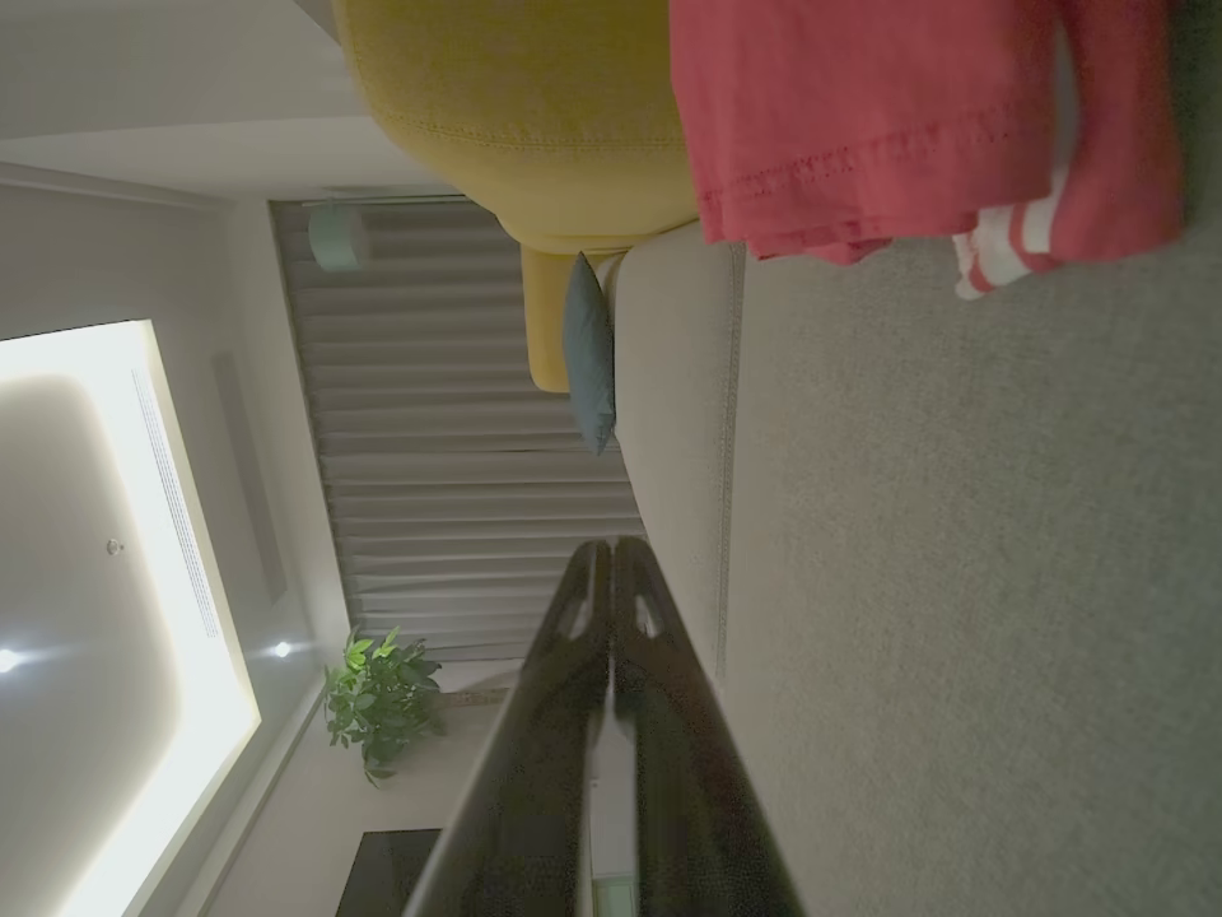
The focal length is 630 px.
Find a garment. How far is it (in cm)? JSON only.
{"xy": [868, 106], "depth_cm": 13.9}
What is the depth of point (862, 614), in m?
0.237
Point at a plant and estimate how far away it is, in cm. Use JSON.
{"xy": [382, 692], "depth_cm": 354.1}
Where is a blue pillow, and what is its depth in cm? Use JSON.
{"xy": [586, 322], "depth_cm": 175.7}
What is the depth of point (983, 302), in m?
0.164
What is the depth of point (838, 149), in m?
0.153
